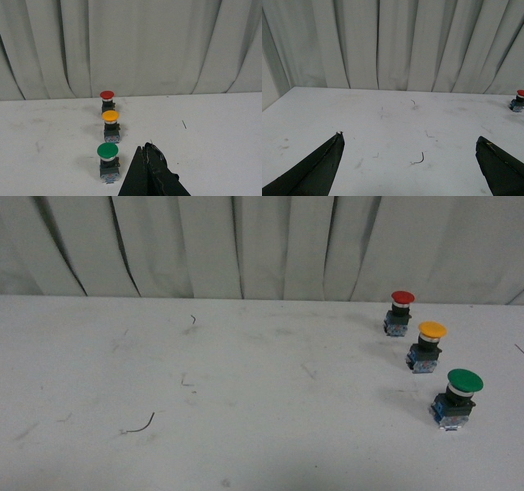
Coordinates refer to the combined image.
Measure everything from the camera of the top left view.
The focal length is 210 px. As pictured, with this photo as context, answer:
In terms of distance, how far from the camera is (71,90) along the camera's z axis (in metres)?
0.66

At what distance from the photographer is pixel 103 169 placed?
0.37m

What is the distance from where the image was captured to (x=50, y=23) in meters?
0.52

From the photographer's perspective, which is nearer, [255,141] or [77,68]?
[255,141]

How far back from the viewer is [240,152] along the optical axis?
46.8cm

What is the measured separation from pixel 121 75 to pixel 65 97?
203mm

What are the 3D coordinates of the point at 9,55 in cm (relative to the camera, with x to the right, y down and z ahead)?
(-34.5, -12.0, 56.6)

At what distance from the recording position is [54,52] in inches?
22.18

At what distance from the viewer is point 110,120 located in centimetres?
44.9

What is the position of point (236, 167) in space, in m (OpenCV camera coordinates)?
(0.217, 0.144, 0.429)

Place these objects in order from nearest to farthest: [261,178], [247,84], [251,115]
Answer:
1. [261,178]
2. [251,115]
3. [247,84]

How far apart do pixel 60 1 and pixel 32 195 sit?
44.2 centimetres

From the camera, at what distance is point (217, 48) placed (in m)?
0.59

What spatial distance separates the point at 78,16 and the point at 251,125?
534 millimetres

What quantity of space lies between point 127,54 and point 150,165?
0.54 m

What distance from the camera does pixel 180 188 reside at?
0.07 m

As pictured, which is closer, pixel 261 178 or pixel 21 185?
pixel 21 185
